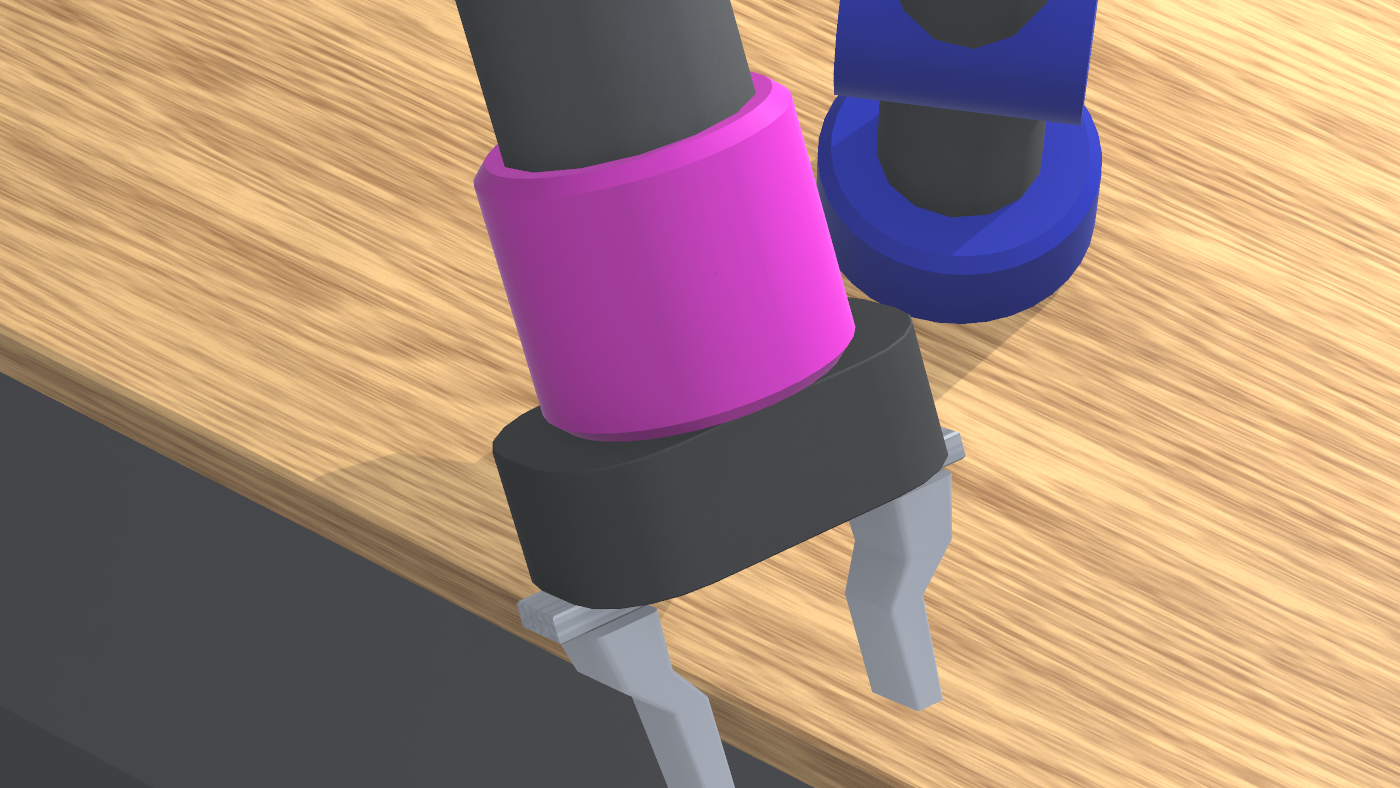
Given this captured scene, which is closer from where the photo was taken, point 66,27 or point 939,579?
point 939,579

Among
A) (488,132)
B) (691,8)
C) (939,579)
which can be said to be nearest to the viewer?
(691,8)

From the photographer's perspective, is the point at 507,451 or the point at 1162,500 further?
the point at 1162,500

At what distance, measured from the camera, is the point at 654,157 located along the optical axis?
0.768 metres

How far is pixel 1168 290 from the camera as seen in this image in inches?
50.28

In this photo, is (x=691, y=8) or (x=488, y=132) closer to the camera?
(x=691, y=8)

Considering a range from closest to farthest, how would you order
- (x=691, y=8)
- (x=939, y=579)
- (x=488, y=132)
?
(x=691, y=8) → (x=939, y=579) → (x=488, y=132)

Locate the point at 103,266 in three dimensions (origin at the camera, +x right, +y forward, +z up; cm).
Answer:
(-18.3, 128.5, 3.9)

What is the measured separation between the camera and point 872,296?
127.0 centimetres

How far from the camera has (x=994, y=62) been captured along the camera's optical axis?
3.847 ft

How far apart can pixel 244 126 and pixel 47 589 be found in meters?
1.014

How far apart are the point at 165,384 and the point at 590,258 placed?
509 mm

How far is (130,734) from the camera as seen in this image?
223.8 centimetres

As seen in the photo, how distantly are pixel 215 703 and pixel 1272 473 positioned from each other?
3.615ft

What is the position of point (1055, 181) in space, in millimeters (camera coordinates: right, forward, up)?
(107, 1256, 64)

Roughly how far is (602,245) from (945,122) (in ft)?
1.479

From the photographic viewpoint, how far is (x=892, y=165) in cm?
124.7

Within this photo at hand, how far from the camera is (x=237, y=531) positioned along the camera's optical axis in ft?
7.556

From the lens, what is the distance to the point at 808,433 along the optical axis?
79.3 centimetres

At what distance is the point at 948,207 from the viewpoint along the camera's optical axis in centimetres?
124.6

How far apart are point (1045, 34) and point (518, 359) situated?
202 millimetres

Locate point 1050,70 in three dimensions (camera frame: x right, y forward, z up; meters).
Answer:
(0.098, 1.171, 0.090)

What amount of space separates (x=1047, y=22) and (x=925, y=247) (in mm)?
103
